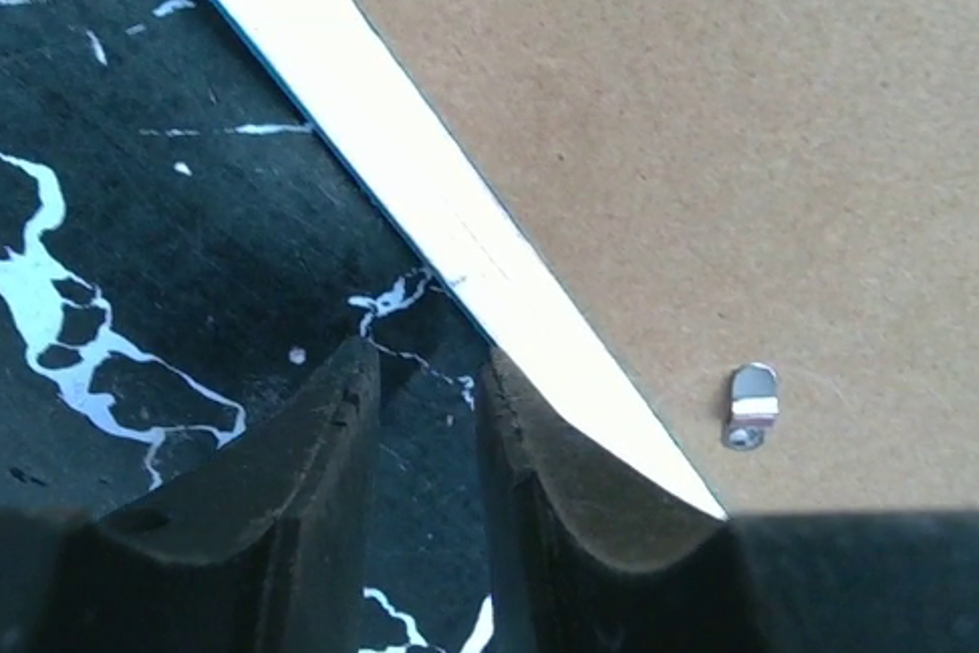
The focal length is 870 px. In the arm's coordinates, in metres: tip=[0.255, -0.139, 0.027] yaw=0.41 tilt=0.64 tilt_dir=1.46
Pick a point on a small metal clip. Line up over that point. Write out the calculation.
Small metal clip: pixel (752, 418)
Going straight down, the gripper lands at: (400, 328)
Gap right in the picture ≈ 0.079 m
Gap up in the picture ≈ -0.030 m
Picture right, in the arm's axes = (cos(yaw), sin(yaw)) = (cos(0.41), sin(0.41)) = (0.917, 0.399)
Picture up, in the arm's axes = (-sin(yaw), cos(yaw)) = (-0.399, 0.917)
Move = gap right · picture right + gap up · picture up = 0.079 · (0.917, 0.399) + (-0.030) · (-0.399, 0.917) = (0.084, 0.004) m
Goal = tip + move = (0.255, -0.139) + (0.084, 0.004) = (0.339, -0.135) m
Length of the move = √(0.084² + 0.004²) = 0.084 m
Lined up to begin with (within 0.02 m)? 0.084 ≥ 0.02, so no
